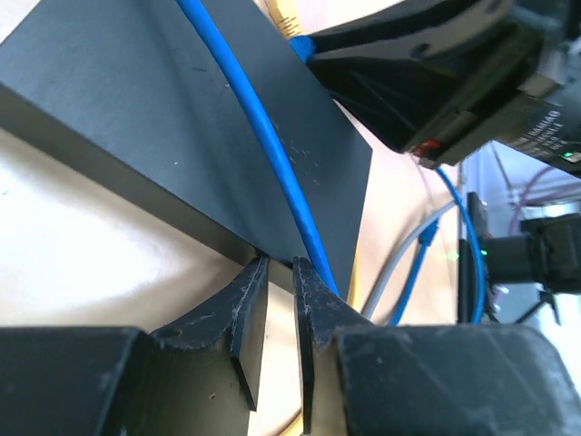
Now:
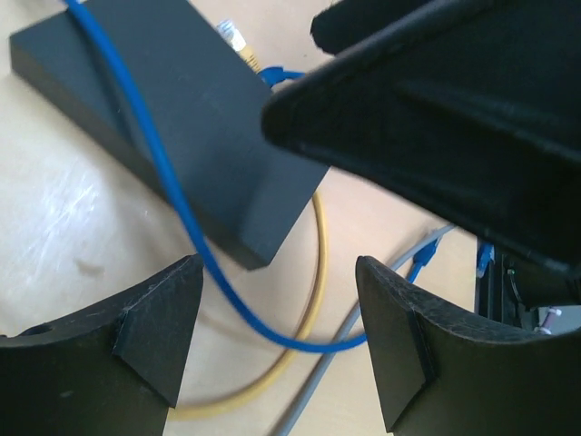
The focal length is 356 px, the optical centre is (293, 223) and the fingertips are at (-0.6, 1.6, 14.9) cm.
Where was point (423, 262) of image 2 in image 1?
[428, 242]
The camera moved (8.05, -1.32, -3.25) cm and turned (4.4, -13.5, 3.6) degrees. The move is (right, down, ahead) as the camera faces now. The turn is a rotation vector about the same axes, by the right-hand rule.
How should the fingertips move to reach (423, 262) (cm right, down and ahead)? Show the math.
Same point in image 1: (428, 242)
Lens distortion: small
Without the rotation = (428, 242) rotated by (-4.4, 13.5, -3.6) degrees = (539, 261)
Parallax in x = 539 - 423 = 116 px
Pixels from centre = 539 - 293 = 246 px
Depth = (focal length × move right - pixels from centre × move ahead) / parallax = (356 × 8.05 - 246 × (-3.25)) / 116 = (2865.8 - (-799.5)) / 116 = 3665.3 / 116 = 31.6 cm
Right of the camera = (x - centre x) × depth / focal length = (423 - 293) × 31.6 / 356 = 11.5 cm
Down from the camera = (y - centre y) × depth / focal length = (262 - 223) × 31.6 / 356 = 3.5 cm
Offset = (right, down, depth) - fingertips = (11.5, 3.5, 31.6) - (-0.6, 1.6, 14.9) = (12.1, 1.9, 16.7) cm
Between the fingers? no
